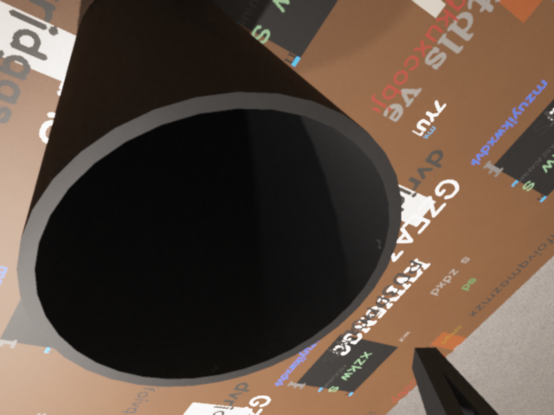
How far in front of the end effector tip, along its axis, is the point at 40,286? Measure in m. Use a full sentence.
Along the tool axis, the point at 40,286 sits beyond the tool tip by 0.014 m.

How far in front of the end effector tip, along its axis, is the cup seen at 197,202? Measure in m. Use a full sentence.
Along the tool axis, the cup seen at 197,202 sits beyond the tool tip by 0.086 m.

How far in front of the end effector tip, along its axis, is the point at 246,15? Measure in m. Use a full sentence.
Along the tool axis, the point at 246,15 sits beyond the tool tip by 0.137 m.

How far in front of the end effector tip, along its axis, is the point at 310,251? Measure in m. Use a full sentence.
Along the tool axis, the point at 310,251 sits beyond the tool tip by 0.052 m.

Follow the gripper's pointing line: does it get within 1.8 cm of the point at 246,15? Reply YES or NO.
NO

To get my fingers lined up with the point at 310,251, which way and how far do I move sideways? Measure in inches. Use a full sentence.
The lateral shift required before the jaws line up with the point at 310,251 is 1.1 in right.

